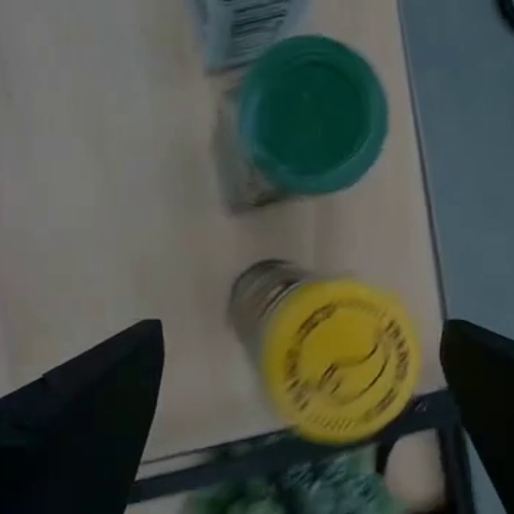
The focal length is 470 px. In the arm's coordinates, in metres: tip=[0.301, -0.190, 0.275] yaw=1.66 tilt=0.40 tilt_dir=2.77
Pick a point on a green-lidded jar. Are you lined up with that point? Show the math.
Green-lidded jar: pixel (307, 116)
Going straight down, the gripper lands at: (277, 321)
Error right in the picture ≈ 0.007 m
Error up in the picture ≈ 0.059 m
Picture right, in the arm's axes = (cos(yaw), sin(yaw)) = (cos(1.66), sin(1.66)) = (-0.089, 0.996)
Picture up, in the arm's axes = (-sin(yaw), cos(yaw)) = (-0.996, -0.089)
Move = error right × picture right + error up × picture up = 0.007 × (-0.089, 0.996) + 0.059 × (-0.996, -0.089) = (-0.059, 0.002) m
Goal = tip + move = (0.301, -0.190) + (-0.059, 0.002) = (0.242, -0.188) m
Distance to move = √((-0.059)² + 0.002²) = 0.059 m
Lined up (within 0.02 m)? 0.059 ≥ 0.02, so no
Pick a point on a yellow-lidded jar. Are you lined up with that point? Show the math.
Yellow-lidded jar: pixel (340, 356)
Going straight down, the gripper lands at: (277, 321)
Error right in the picture ≈ 0.018 m
Error up in the picture ≈ -0.010 m
Picture right, in the arm's axes = (cos(yaw), sin(yaw)) = (cos(1.66), sin(1.66)) = (-0.089, 0.996)
Picture up, in the arm's axes = (-sin(yaw), cos(yaw)) = (-0.996, -0.089)
Move = error right × picture right + error up × picture up = 0.018 × (-0.089, 0.996) + (-0.010) × (-0.996, -0.089) = (0.008, 0.019) m
Goal = tip + move = (0.301, -0.190) + (0.008, 0.019) = (0.309, -0.171) m
Distance to move = √(0.008² + 0.019²) = 0.021 m
Lined up (within 0.02 m)? 0.021 ≥ 0.02, so no
